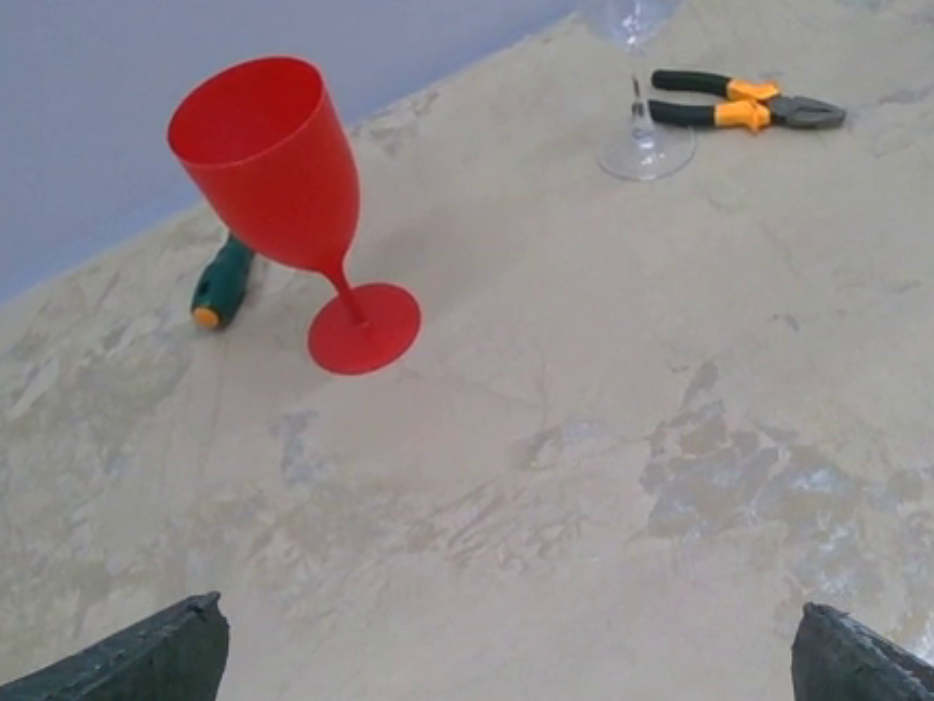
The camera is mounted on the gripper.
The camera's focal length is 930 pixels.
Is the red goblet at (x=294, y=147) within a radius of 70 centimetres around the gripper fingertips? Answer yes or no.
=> yes
